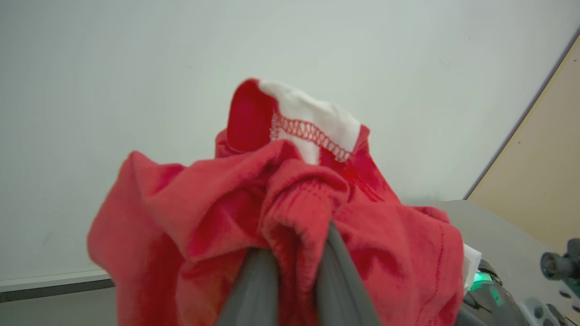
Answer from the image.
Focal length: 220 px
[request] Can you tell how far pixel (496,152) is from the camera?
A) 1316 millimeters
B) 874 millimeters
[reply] A
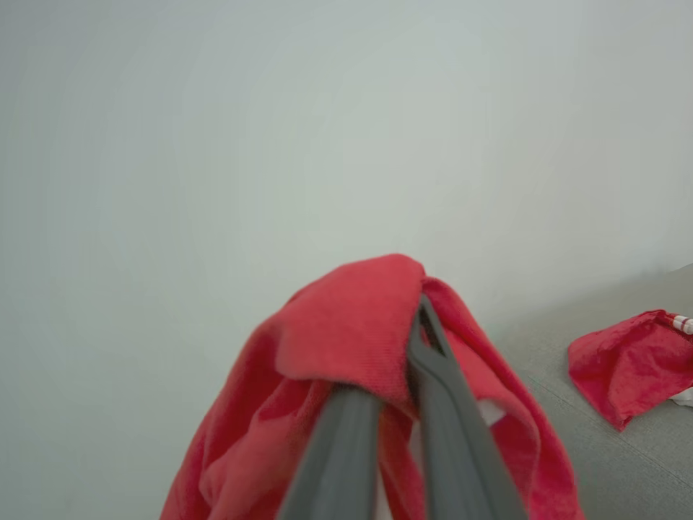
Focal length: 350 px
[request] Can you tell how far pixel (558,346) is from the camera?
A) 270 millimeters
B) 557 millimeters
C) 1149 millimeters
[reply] B
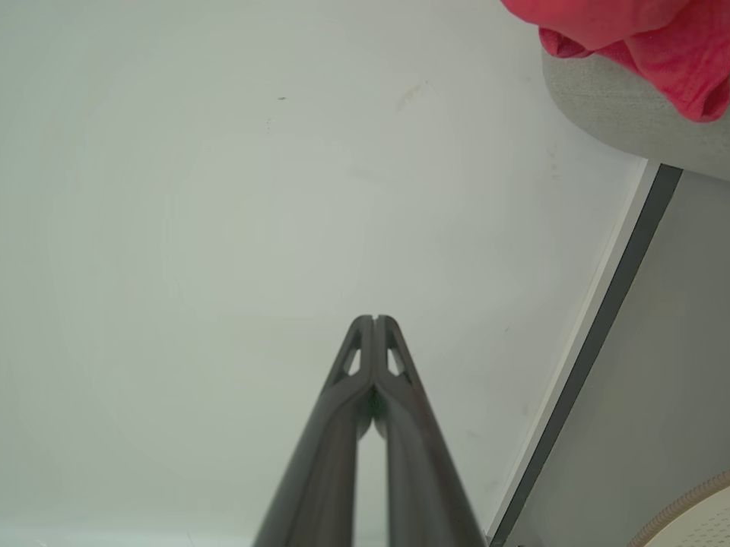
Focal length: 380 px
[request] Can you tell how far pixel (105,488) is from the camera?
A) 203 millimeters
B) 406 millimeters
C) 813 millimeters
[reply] C
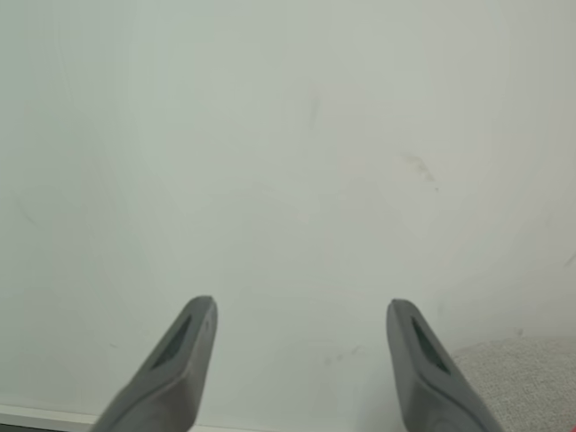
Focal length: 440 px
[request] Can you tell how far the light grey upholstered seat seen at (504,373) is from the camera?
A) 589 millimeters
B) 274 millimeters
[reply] B
